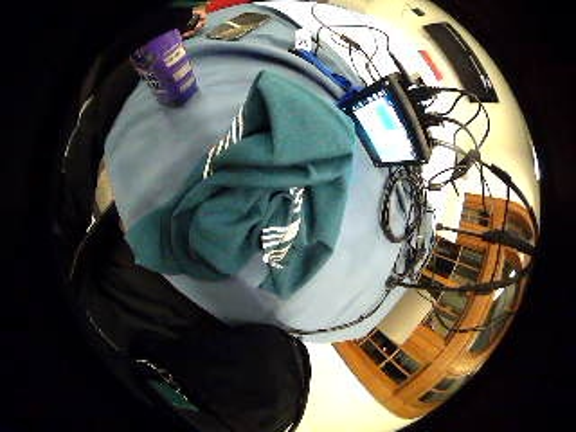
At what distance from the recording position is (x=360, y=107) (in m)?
0.153

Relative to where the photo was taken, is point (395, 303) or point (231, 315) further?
point (395, 303)

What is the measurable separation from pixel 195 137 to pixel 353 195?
245mm

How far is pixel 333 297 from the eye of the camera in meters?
0.234

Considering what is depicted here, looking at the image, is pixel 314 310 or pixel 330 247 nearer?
pixel 330 247

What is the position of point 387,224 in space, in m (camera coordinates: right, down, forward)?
(0.182, 0.031, 0.225)

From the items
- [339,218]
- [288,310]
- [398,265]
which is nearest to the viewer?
[339,218]

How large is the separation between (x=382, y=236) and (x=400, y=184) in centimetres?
12.0

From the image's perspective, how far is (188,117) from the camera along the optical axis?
122 mm

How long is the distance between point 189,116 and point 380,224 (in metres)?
0.362

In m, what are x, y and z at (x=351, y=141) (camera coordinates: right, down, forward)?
(0.047, -0.053, 0.095)

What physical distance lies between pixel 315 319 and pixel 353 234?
0.195m

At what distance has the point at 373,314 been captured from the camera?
0.998 ft

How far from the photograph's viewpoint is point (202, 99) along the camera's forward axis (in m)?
0.122

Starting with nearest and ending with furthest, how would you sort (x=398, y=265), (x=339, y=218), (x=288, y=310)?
1. (x=339, y=218)
2. (x=288, y=310)
3. (x=398, y=265)

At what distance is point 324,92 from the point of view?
17.3 centimetres

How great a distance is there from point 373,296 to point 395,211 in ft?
0.734

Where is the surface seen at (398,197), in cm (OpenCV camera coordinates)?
(23.3, -2.4, 24.9)

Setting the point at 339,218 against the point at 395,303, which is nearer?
the point at 339,218

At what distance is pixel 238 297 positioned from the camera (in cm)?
18.0

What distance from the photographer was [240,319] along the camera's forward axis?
18.4 centimetres

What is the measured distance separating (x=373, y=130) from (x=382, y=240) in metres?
0.214

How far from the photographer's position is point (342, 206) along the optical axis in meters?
0.144
